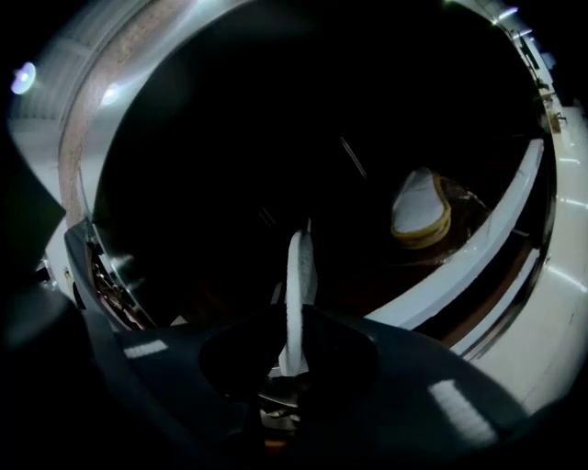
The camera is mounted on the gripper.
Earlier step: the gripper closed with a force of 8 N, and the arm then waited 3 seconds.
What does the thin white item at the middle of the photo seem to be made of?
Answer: Soft white fabric
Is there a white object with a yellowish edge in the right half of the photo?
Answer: Yes, there is a white object with a yellowish edge on the right.
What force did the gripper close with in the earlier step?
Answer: The gripper closed with a force of 8 N.
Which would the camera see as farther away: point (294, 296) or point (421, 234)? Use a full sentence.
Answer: Ranking point (294, 296) and point (421, 234) by depth, the farther comes out as point (421, 234).
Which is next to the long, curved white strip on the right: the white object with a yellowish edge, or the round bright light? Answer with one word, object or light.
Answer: Object
